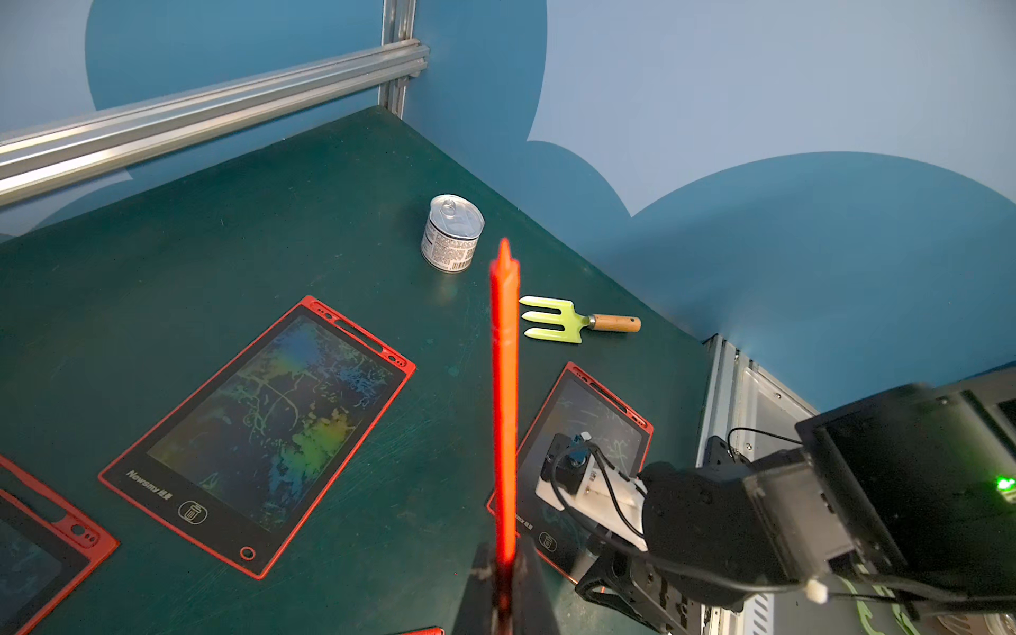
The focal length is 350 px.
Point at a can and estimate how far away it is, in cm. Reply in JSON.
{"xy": [453, 228], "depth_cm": 44.5}
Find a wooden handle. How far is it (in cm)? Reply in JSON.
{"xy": [605, 323], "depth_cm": 52.6}
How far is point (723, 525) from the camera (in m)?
0.18
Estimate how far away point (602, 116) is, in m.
0.52
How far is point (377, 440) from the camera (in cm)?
34.8
